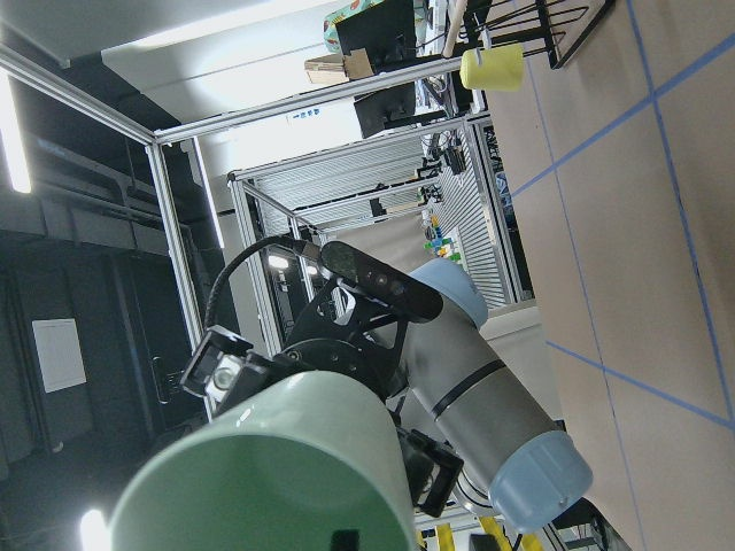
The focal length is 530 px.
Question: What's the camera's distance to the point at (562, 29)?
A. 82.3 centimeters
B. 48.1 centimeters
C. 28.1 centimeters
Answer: A

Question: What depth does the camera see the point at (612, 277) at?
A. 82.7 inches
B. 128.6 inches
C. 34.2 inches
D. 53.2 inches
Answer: C

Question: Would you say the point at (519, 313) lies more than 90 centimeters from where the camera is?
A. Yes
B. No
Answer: A

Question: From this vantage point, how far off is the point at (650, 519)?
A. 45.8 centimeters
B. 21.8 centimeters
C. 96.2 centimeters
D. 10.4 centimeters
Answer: C

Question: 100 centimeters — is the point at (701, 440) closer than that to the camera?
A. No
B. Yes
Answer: B

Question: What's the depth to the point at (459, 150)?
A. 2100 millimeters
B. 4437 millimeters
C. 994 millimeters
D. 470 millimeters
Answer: A

